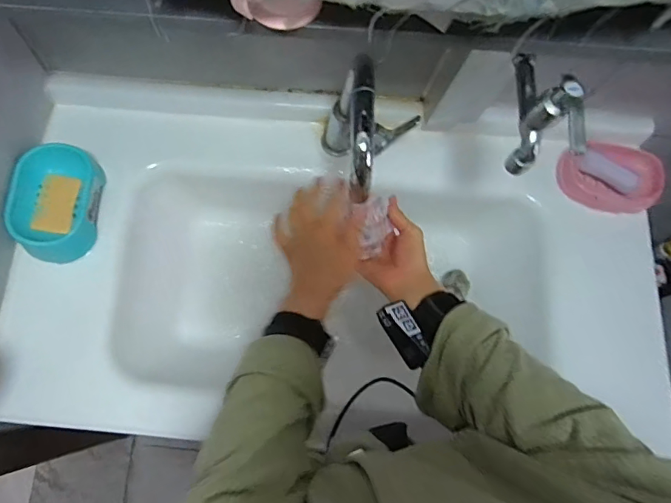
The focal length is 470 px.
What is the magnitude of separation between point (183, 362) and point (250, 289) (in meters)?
0.16

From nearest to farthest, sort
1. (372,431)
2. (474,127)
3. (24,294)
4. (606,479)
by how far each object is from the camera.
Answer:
(606,479)
(372,431)
(24,294)
(474,127)

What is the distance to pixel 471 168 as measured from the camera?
2.428 ft

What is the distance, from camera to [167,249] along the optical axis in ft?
2.33

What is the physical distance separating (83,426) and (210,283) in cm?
28.2

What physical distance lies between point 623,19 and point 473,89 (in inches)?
10.14

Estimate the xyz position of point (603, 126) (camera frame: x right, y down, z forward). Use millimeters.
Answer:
(379, -181, 741)

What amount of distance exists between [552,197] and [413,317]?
36.5 centimetres

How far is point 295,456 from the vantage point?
0.40 m

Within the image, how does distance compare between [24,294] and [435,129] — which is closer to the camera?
[24,294]

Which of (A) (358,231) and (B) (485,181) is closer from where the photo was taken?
(A) (358,231)

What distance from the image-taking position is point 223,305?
757 millimetres

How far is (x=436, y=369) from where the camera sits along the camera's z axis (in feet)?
1.61

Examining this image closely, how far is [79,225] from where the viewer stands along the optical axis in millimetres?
599

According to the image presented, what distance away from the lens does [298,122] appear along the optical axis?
700mm

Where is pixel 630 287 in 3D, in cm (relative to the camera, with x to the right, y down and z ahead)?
(41.2, 5.2, 73.6)

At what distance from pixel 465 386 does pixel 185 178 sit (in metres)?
0.49

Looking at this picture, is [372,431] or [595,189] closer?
[372,431]

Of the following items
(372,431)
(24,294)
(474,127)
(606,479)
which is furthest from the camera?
(474,127)

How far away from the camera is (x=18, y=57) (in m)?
0.58

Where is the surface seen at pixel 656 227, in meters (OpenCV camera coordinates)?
(0.762, -0.057, 1.262)

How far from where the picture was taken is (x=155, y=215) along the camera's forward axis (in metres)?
0.69

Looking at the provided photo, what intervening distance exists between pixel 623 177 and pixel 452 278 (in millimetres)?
272
